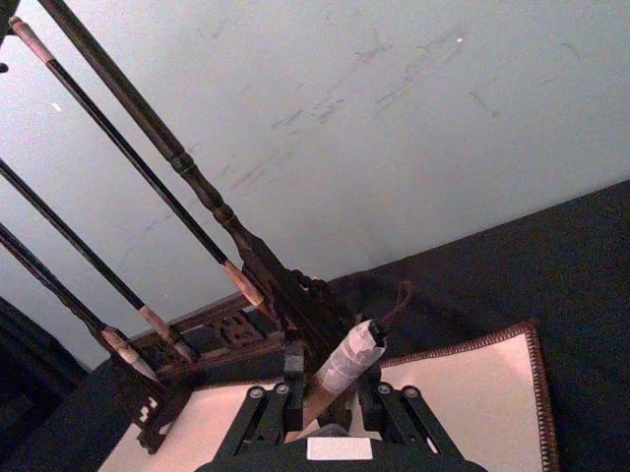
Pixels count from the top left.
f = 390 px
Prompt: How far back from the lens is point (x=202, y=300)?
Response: ~60.5 centimetres.

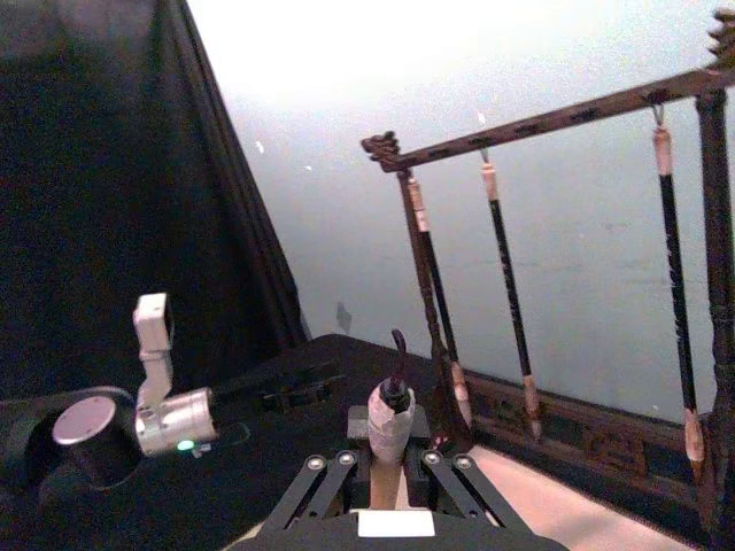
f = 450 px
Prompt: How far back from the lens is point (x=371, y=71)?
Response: ~65.0 centimetres.

